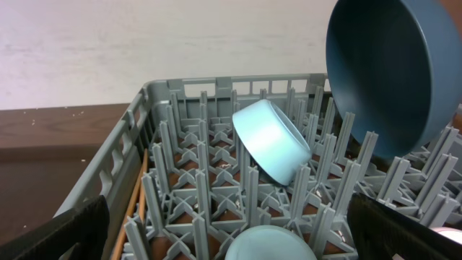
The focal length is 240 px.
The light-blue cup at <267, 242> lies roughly 0.07 meters from the fingertips.
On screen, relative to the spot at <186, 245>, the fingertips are higher.
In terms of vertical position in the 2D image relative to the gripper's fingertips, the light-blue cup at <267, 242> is further down.
